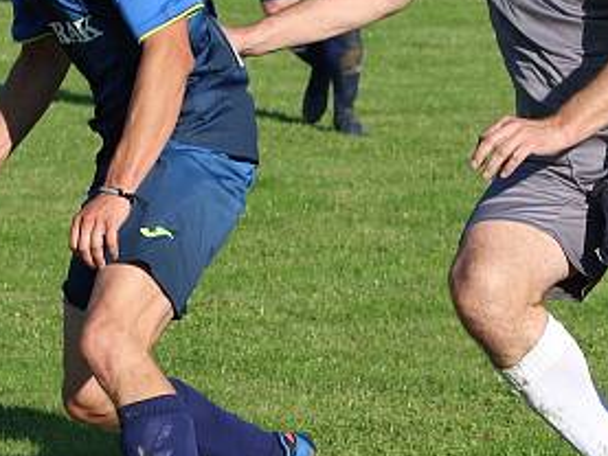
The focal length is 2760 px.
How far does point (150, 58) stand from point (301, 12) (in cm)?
73

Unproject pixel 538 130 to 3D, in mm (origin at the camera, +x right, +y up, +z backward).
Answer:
(487, 203, -5752)

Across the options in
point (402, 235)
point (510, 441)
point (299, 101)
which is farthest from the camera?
point (299, 101)

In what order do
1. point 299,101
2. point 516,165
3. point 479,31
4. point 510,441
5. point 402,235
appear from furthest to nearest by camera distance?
point 479,31
point 299,101
point 402,235
point 510,441
point 516,165

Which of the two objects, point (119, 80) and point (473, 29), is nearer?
point (119, 80)

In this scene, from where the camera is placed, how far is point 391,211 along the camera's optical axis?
36.3 ft

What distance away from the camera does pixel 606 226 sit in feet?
20.1

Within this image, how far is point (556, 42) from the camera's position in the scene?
6.22 metres

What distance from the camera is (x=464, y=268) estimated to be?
614 centimetres

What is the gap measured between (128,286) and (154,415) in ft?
0.93

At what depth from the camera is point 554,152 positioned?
18.8 feet

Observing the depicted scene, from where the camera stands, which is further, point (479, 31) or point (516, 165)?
point (479, 31)

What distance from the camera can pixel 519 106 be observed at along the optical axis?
641 cm

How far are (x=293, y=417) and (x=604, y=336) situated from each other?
148 centimetres

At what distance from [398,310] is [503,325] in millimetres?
3121

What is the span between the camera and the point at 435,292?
9.50m

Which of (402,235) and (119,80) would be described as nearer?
(119,80)

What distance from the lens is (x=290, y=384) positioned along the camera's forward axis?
8.14m

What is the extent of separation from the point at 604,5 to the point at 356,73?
22.8ft

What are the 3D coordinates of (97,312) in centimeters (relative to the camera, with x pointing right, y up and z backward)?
(-44, -18, -589)

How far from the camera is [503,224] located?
20.2ft

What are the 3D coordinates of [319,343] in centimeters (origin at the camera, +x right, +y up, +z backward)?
(5, -36, -868)

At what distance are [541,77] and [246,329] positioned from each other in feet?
9.15
